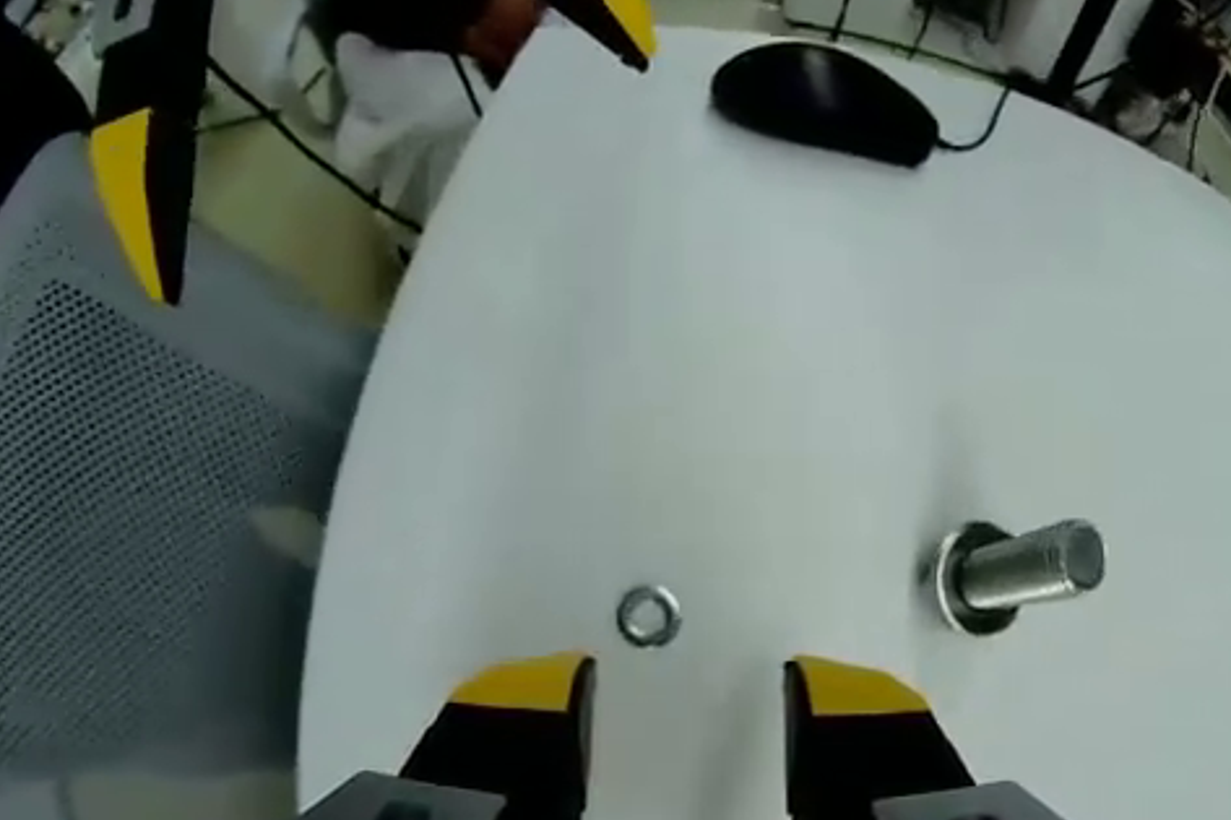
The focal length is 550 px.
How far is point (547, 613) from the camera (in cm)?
16.1
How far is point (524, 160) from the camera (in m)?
0.23
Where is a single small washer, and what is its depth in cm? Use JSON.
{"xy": [646, 615], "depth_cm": 16.0}
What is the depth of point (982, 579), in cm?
13.3
